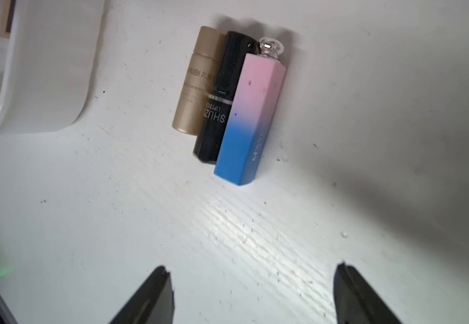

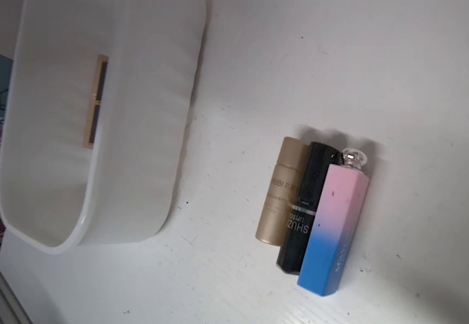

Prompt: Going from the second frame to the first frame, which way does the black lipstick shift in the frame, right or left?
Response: left

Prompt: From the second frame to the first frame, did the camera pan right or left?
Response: right

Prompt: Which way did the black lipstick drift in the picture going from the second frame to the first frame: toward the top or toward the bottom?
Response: toward the top

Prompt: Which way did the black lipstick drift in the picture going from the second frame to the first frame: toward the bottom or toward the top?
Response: toward the top

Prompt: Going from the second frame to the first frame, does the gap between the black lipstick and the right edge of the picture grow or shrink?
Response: grow

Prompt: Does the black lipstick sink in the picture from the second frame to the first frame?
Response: no

